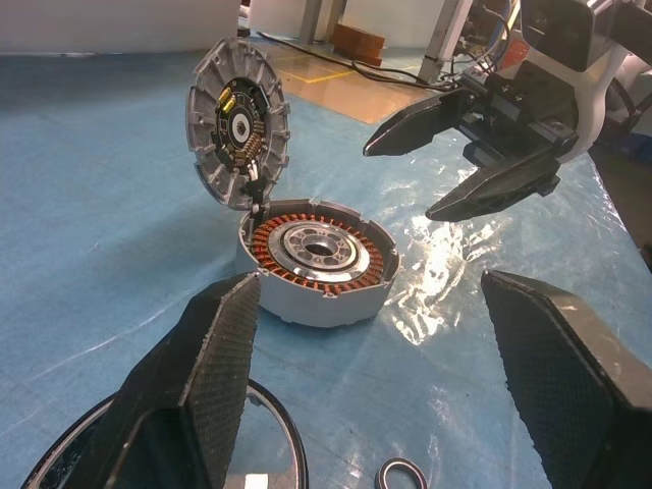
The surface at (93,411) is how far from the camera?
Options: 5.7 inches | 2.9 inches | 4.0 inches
5.7 inches
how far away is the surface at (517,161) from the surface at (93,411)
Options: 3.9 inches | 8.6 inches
8.6 inches
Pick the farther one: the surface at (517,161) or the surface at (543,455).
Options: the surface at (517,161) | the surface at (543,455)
the surface at (517,161)
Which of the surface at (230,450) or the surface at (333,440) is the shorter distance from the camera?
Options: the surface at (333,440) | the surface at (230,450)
the surface at (230,450)
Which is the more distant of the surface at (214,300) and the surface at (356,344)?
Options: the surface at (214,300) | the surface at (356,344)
the surface at (356,344)
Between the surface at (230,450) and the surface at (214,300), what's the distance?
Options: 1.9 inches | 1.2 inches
1.2 inches
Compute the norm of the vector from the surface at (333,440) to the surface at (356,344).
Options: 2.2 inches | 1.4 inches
2.2 inches
